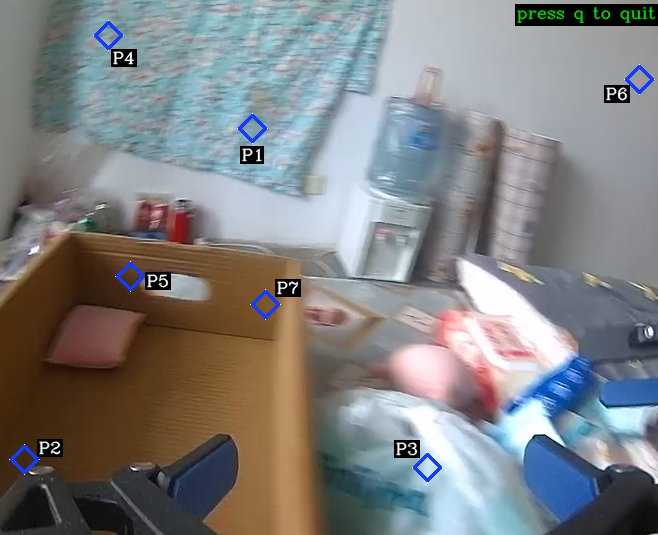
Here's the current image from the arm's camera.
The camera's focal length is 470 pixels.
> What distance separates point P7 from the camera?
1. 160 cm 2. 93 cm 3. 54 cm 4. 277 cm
3. 54 cm
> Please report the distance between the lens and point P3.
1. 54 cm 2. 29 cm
2. 29 cm
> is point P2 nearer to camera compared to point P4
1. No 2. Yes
2. Yes
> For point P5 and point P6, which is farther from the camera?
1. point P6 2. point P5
1. point P6
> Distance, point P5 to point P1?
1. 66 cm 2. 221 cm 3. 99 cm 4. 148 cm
4. 148 cm
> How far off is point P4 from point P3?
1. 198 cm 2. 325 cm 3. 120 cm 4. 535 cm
1. 198 cm
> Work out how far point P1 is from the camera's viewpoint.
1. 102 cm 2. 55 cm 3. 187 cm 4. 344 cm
3. 187 cm
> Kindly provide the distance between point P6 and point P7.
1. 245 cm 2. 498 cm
1. 245 cm
